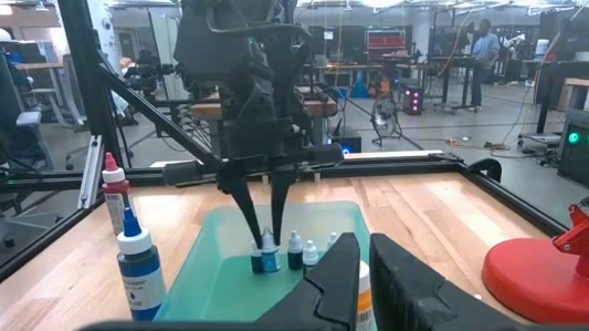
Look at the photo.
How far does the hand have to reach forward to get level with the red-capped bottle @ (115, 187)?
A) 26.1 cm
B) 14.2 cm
A
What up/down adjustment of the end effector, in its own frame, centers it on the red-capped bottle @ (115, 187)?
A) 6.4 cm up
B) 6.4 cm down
B
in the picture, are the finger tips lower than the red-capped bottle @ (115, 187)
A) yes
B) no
A
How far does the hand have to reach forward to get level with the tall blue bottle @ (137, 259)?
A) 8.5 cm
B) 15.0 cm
B
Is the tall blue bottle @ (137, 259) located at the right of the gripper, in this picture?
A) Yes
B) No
B
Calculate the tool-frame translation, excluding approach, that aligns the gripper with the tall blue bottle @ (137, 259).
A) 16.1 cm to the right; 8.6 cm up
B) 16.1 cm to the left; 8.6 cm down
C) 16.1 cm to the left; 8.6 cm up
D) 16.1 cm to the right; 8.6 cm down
B
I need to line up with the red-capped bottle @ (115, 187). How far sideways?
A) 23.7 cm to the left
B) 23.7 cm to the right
A
